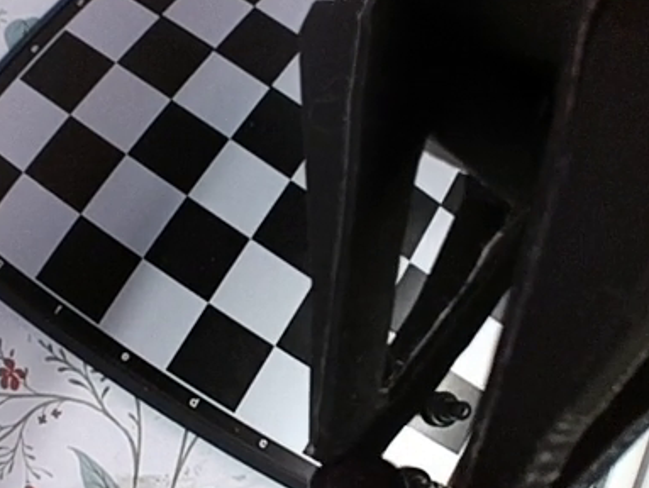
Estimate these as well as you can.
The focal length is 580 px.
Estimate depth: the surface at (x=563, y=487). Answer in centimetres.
7.3 cm

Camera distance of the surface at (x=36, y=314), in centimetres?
20.5 cm

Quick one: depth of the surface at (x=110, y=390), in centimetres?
22.1 cm

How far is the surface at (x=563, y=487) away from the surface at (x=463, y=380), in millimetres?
178 mm

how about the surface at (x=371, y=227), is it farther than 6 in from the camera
nope

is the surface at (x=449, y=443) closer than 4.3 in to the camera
nope

